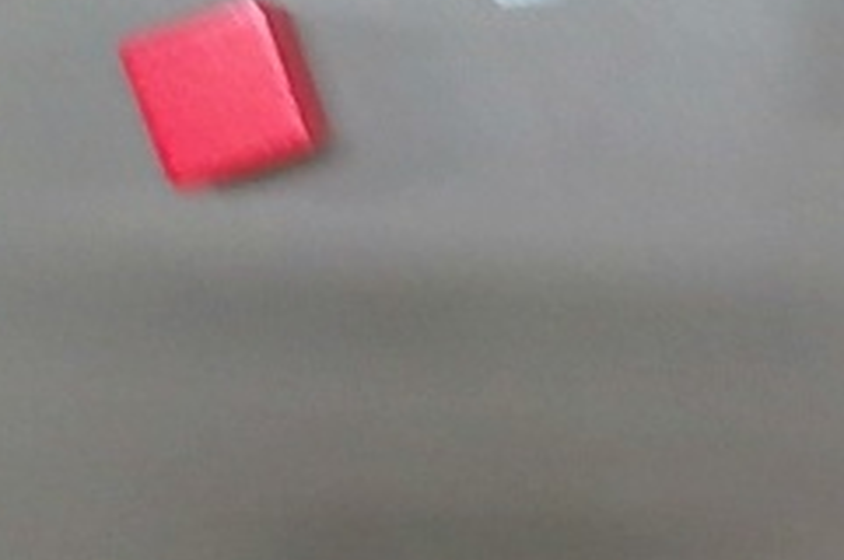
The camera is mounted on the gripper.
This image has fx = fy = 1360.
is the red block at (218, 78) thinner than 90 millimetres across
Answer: yep
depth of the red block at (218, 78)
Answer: 438 millimetres
